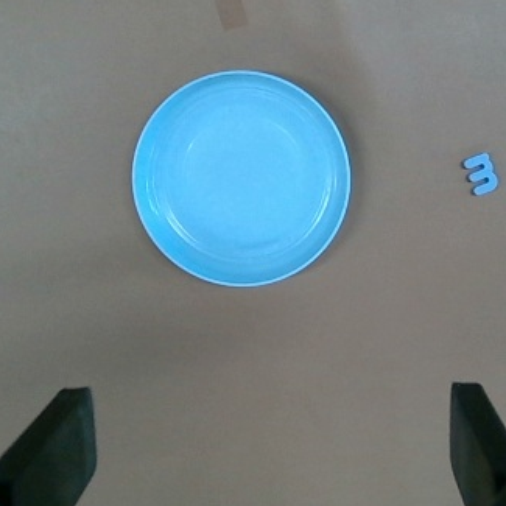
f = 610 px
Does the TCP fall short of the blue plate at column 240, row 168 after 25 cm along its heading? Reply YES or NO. YES
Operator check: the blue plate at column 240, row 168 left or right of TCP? left
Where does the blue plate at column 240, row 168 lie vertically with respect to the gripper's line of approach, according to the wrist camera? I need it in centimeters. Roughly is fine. up 3
